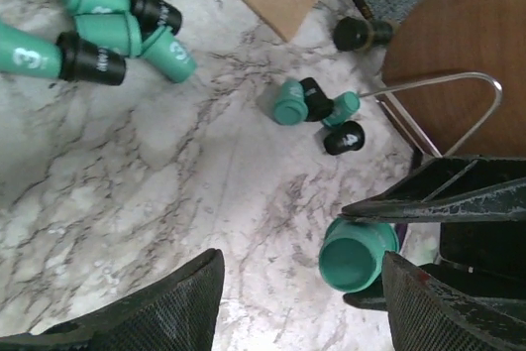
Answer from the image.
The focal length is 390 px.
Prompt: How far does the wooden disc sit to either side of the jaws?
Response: Right by 227 millimetres

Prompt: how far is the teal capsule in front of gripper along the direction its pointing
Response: 5 millimetres

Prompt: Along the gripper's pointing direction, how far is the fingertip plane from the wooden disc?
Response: 318 millimetres

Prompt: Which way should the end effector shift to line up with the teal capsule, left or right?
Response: Right

